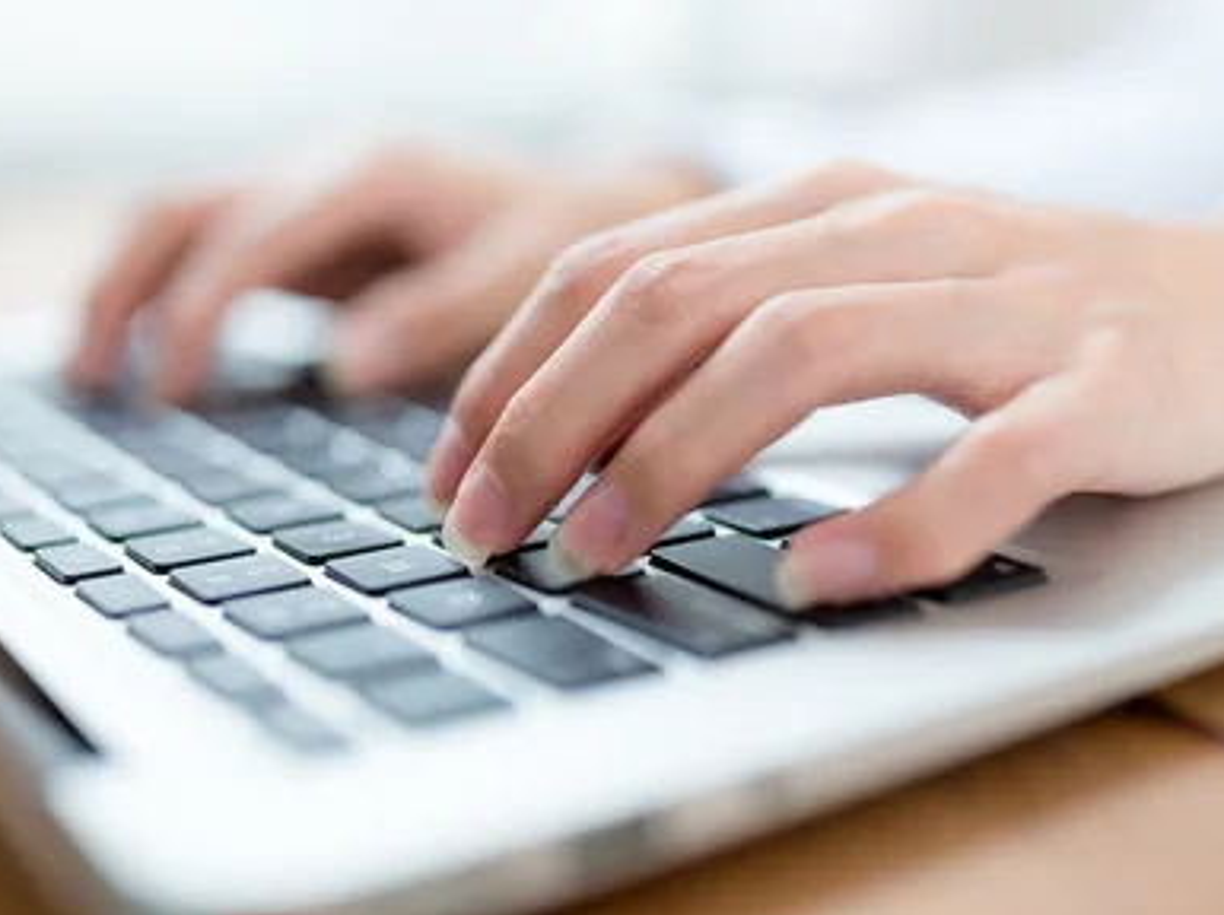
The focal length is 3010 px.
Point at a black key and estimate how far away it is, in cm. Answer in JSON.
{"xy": [681, 614], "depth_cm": 47.5}
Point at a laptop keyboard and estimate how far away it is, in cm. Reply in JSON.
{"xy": [348, 554], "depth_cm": 51.5}
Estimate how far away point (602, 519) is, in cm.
49.8
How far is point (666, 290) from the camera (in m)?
0.525
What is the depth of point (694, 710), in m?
0.439
